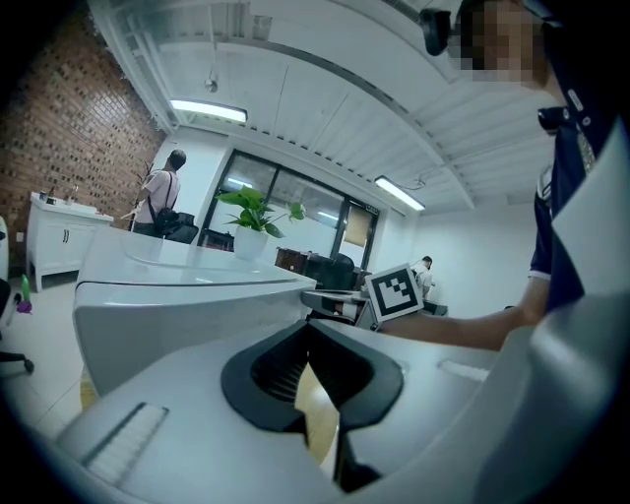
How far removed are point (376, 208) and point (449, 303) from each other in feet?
8.353

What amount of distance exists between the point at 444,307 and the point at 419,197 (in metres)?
2.237

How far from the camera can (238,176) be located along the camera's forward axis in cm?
249.9

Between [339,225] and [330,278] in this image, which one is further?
[339,225]

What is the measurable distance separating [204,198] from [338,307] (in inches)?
110.88

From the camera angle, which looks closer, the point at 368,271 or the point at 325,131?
the point at 325,131

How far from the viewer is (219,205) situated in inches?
95.05

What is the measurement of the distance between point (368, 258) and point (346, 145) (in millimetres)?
2407

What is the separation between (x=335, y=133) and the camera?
1906 millimetres

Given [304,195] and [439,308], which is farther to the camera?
[304,195]

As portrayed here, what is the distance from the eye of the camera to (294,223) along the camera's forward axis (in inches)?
112.84

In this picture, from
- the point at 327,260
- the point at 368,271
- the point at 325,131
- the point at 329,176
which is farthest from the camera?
the point at 368,271

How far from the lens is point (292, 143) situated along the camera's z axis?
2.342 meters

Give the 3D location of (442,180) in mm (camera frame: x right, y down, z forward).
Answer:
(2229, -1210, 1964)

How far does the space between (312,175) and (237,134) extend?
5.278 ft

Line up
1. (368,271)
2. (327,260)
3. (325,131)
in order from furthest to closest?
1. (368,271)
2. (325,131)
3. (327,260)

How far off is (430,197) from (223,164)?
4.095 metres

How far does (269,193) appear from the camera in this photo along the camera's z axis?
2.672 meters

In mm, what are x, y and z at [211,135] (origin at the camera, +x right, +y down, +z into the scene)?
(-1866, -2113, 2009)

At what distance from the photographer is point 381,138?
172.7 cm

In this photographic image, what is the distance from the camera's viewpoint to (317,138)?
2.104 m

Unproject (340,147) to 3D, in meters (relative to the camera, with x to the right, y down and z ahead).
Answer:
(0.446, -1.722, 2.176)

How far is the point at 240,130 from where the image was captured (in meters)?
2.071
